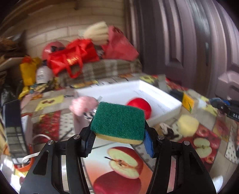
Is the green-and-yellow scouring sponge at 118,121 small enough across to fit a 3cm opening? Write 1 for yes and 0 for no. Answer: 0
